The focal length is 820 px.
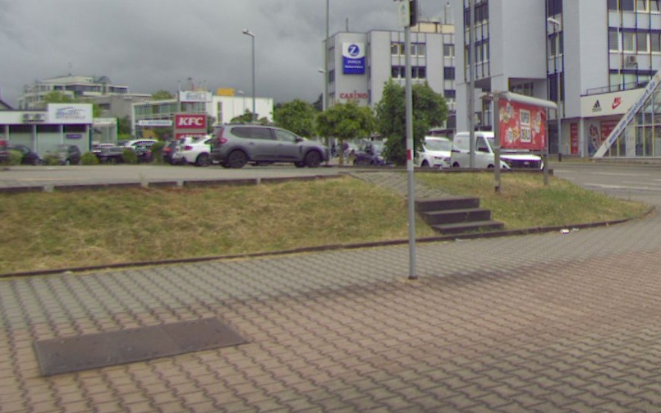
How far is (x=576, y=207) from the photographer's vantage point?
12.8m

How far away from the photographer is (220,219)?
10608 mm

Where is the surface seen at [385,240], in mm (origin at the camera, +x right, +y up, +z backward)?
(718, -414, -10419)

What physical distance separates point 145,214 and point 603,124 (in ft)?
168

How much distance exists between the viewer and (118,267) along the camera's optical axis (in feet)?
29.9

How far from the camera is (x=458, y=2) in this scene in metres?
67.6

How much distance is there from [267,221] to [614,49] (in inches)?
2024

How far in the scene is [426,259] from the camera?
9.00m

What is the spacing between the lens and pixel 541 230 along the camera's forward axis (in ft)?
37.0

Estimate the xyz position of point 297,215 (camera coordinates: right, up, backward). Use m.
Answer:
(-0.38, -0.10, -10.89)

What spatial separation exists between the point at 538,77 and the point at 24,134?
130 feet

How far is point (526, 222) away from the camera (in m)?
11.5

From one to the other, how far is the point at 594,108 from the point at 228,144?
31993 millimetres

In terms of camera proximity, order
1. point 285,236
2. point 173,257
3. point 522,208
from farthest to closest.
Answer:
point 522,208, point 285,236, point 173,257

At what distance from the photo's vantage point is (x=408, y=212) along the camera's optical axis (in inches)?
448

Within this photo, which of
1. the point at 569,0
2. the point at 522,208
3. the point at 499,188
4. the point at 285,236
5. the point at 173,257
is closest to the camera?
the point at 173,257

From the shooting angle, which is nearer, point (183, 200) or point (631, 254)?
point (631, 254)

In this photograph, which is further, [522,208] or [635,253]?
[522,208]

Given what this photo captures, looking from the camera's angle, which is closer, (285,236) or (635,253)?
(635,253)

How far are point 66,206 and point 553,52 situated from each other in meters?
55.2

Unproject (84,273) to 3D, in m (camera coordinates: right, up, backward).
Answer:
(-2.38, -0.61, -8.88)

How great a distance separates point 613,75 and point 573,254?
169ft

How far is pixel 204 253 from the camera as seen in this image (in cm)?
984
